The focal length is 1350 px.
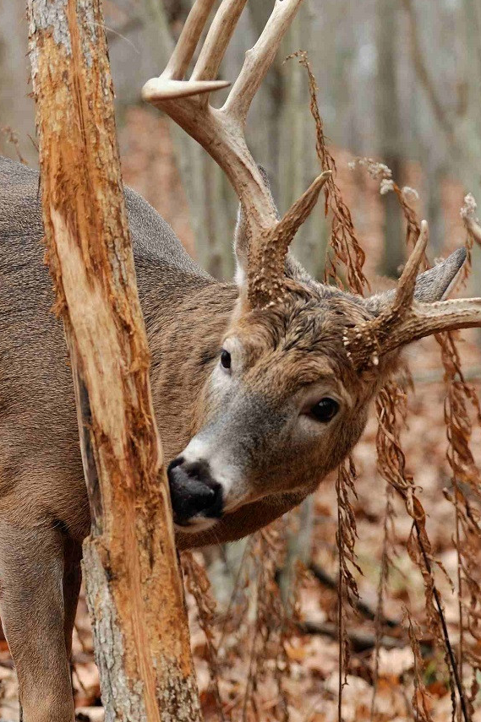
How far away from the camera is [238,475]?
426cm

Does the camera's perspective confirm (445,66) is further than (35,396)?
Yes

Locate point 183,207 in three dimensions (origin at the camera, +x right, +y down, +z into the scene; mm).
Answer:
(-997, -2704, 23819)

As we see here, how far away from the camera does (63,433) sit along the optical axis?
183 inches

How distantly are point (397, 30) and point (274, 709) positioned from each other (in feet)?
64.8

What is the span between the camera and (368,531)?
10934 mm

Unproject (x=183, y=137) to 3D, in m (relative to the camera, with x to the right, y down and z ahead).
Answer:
(-0.33, -1.30, 7.88)

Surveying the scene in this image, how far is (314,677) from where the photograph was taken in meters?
7.56

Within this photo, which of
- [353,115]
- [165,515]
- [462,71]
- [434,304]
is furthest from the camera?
[353,115]

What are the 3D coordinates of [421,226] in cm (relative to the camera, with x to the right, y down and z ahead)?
(62, -46, 460)

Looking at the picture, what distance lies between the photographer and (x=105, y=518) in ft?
11.9

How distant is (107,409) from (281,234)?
1065 mm

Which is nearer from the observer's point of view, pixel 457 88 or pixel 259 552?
pixel 259 552

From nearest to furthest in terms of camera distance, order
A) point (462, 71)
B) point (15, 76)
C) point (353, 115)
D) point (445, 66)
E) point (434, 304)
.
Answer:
1. point (434, 304)
2. point (462, 71)
3. point (15, 76)
4. point (353, 115)
5. point (445, 66)

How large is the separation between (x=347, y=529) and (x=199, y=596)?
31.3 inches

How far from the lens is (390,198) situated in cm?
1816

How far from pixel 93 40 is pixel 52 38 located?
111mm

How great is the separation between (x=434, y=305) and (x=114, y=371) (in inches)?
52.3

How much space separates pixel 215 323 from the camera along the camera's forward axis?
4.82 m

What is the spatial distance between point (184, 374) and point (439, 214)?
18.7 m

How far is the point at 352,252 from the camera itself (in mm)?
5307

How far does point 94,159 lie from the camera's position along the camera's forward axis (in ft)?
12.2

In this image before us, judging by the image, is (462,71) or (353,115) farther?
(353,115)
